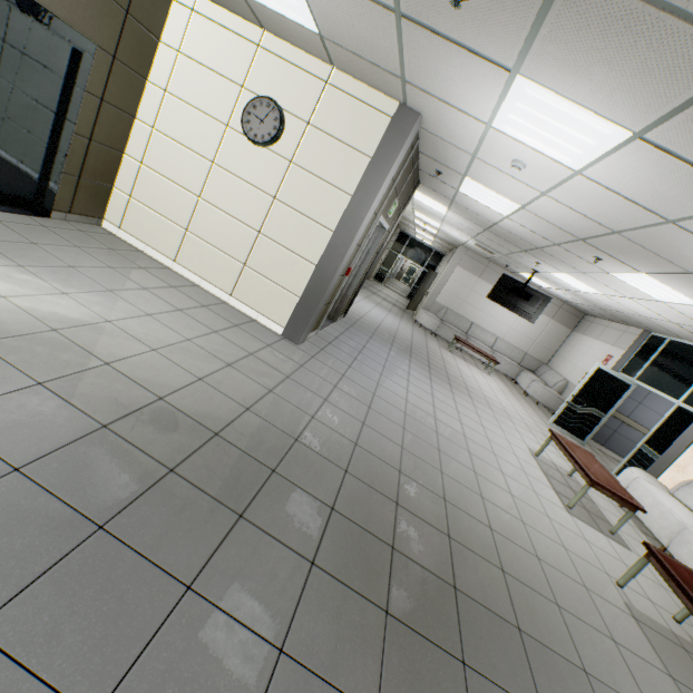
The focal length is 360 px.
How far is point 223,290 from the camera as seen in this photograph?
204 inches

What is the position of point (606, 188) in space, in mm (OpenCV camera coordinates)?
(2582, -1565, 3565)

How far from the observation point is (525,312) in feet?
33.5

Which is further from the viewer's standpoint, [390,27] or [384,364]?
[384,364]

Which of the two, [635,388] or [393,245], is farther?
[393,245]

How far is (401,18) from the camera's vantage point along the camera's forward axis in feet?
9.07

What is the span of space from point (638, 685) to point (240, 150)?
651cm

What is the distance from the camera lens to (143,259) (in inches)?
197

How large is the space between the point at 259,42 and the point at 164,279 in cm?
320

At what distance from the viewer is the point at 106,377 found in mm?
2555

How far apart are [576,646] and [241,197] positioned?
570 centimetres

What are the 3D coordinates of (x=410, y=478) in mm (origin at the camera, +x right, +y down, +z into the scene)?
(619, 1284, 3473)

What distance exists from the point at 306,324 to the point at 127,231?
3.08 metres

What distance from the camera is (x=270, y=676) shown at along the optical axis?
58.7 inches

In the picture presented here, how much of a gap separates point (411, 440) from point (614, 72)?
3.57 metres

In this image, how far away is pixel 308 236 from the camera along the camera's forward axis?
4800 mm

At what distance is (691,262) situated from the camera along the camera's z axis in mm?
4100

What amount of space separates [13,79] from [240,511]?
4.90 m

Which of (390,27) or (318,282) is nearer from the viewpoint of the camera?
(390,27)

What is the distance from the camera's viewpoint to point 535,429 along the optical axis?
26.7 ft

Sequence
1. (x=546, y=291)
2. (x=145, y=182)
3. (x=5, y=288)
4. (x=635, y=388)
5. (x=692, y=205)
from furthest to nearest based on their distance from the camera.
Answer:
(x=546, y=291), (x=635, y=388), (x=145, y=182), (x=692, y=205), (x=5, y=288)

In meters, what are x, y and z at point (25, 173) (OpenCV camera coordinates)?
(-3.81, -2.05, 4.17)

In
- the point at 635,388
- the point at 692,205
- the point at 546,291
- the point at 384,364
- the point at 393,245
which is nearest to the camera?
the point at 692,205
